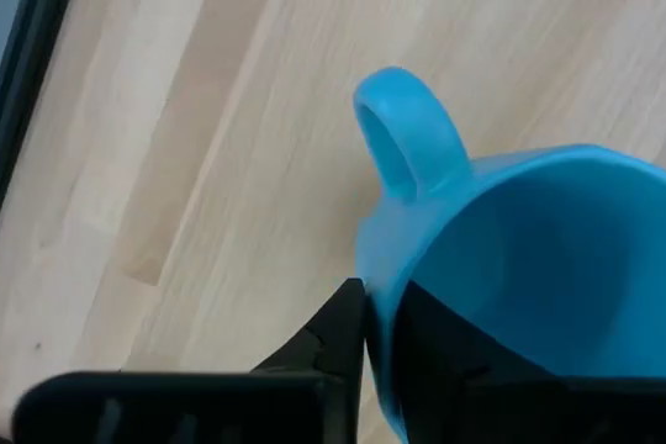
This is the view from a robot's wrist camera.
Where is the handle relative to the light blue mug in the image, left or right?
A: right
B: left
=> B
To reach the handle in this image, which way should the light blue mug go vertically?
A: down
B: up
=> B
